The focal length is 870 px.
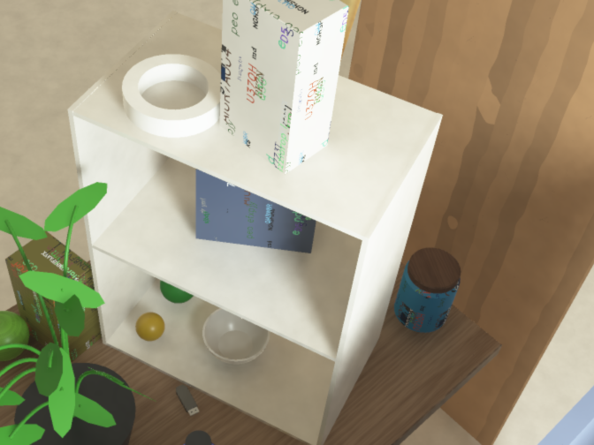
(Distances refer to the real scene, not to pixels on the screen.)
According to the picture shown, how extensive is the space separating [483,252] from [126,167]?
754 millimetres

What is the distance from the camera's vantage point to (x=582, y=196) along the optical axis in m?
1.360

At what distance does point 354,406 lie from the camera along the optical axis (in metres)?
1.257

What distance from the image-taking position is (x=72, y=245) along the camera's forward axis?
2197 millimetres

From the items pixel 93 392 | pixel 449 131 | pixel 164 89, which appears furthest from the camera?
pixel 449 131

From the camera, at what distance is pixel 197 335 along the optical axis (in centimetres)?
130.6

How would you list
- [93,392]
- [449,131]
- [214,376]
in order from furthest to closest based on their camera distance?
[449,131]
[214,376]
[93,392]

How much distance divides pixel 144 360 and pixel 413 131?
55.5 cm

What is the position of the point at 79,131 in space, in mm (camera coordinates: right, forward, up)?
(-242, 970, 101)

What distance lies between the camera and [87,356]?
1274mm

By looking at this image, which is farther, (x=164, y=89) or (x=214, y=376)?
(x=214, y=376)

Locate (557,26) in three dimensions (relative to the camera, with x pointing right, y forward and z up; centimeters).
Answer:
(37.2, 123.7, 28.1)

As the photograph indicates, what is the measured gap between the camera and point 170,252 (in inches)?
43.89

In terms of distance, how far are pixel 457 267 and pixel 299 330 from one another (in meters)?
0.342

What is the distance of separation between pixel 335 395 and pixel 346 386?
0.079 m

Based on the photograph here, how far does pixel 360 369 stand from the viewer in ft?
4.159

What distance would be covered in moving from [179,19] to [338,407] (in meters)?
0.559

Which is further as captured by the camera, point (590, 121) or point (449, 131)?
point (449, 131)

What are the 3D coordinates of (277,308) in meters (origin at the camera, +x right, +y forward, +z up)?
(-0.023, 1.072, -0.106)

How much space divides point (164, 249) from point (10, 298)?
1098 mm

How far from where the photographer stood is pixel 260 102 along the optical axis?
2.850 feet

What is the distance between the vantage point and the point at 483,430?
6.218 feet

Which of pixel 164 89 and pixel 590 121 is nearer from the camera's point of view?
pixel 164 89
